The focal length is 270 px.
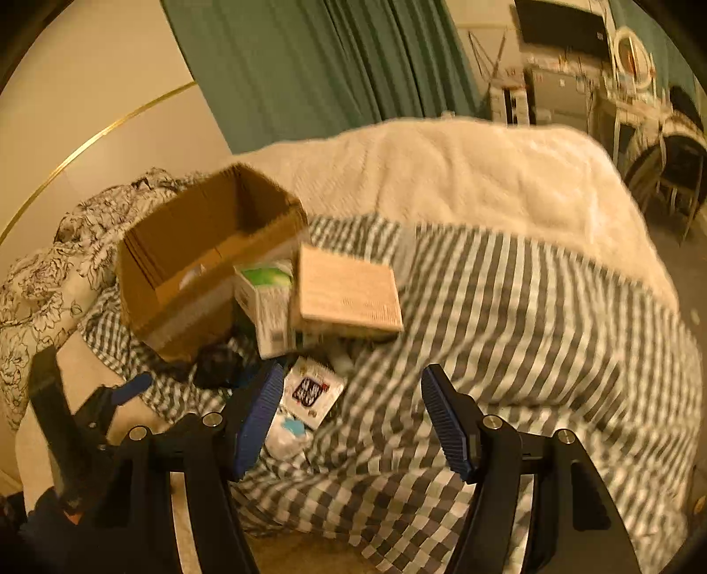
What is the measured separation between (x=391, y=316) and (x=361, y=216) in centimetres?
24.2

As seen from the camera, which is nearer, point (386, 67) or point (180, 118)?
point (180, 118)

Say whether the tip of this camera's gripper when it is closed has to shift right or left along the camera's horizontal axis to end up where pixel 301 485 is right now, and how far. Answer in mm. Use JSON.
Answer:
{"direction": "left", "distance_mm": 40}

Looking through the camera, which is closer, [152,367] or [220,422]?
[220,422]

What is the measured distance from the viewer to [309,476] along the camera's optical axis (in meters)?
0.200

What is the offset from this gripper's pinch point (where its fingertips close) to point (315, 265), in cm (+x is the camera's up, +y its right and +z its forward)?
(6.4, -3.5, 11.2)

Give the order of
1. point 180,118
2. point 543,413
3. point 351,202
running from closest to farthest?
1. point 543,413
2. point 351,202
3. point 180,118

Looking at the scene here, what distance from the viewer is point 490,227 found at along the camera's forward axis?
35.8cm

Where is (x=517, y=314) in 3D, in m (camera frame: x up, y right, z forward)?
(-0.016, 0.140, 0.204)

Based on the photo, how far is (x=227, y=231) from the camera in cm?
49.7

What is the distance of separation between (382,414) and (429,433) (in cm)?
5.0

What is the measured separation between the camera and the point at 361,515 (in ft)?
0.435

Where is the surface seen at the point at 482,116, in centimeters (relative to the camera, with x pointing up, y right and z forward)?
(141.1, 100.9, 161.9)

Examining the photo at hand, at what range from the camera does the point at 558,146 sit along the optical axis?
0.387 meters

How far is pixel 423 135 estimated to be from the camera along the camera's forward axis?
504 mm

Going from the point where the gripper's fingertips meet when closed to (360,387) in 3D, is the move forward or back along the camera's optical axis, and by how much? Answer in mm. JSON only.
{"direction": "forward", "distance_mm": 122}

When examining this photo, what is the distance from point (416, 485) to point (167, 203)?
20.11 inches

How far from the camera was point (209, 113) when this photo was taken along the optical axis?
3.019 feet

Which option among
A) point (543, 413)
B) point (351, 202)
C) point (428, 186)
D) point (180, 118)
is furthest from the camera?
point (180, 118)

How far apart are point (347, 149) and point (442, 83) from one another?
72.47 inches

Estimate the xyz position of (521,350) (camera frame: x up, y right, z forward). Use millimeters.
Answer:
(-42, 128, 177)

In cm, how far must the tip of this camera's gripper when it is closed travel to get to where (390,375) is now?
12.6

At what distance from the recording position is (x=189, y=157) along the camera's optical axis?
91.4cm

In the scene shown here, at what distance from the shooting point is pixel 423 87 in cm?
173.2

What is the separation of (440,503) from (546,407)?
4.49 inches

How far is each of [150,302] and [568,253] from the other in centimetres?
61.5

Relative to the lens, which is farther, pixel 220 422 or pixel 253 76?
pixel 253 76
